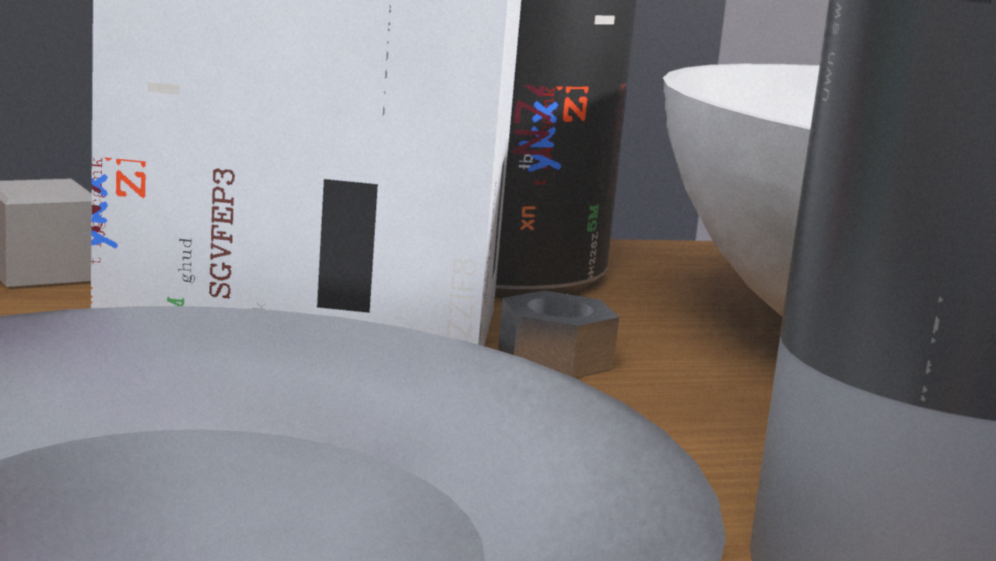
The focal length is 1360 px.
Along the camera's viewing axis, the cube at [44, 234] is 355 mm out.
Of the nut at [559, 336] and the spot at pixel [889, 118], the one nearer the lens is the spot at pixel [889, 118].
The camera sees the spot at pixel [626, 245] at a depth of 465 mm.
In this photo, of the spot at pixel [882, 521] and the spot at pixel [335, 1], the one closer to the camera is the spot at pixel [882, 521].
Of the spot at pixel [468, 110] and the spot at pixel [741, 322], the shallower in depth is the spot at pixel [468, 110].
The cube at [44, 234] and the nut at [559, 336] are 139 mm apart.
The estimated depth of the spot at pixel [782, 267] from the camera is 314 mm.
